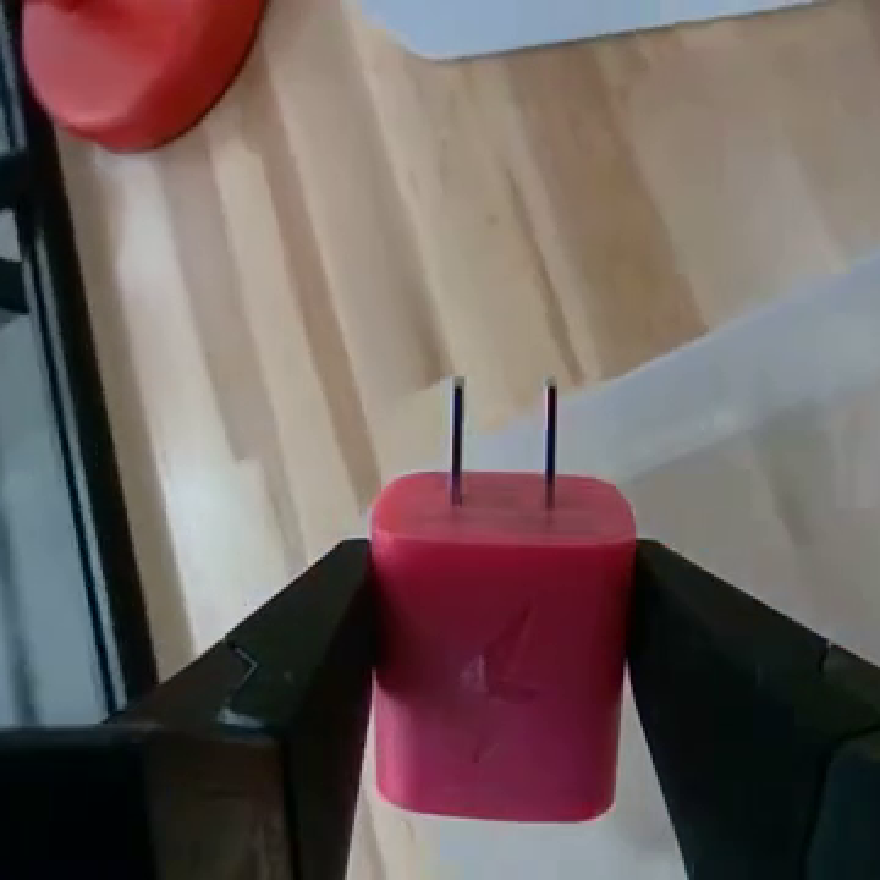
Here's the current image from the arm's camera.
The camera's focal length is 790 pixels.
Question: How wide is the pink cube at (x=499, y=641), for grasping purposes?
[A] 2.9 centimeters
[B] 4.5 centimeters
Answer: A

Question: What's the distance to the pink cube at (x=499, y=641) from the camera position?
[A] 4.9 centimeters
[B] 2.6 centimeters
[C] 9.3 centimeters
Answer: C

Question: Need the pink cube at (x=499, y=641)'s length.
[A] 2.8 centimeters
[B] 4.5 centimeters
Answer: B

